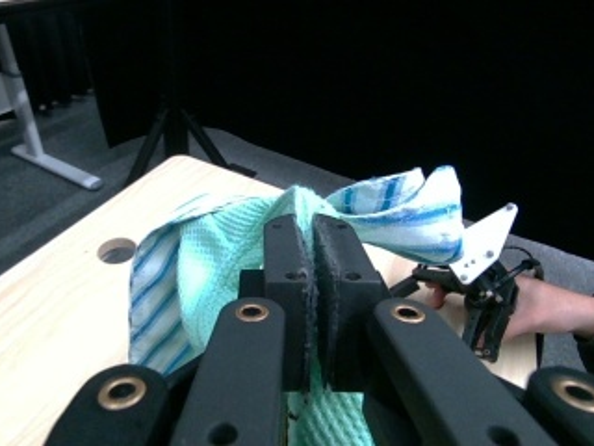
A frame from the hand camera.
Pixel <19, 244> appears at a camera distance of 138 centimeters.
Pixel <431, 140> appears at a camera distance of 95 centimeters.
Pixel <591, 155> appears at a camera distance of 83 centimeters.
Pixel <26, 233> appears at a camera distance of 142 centimeters.
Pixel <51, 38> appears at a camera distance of 200 centimeters.
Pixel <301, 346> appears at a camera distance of 8 centimeters.
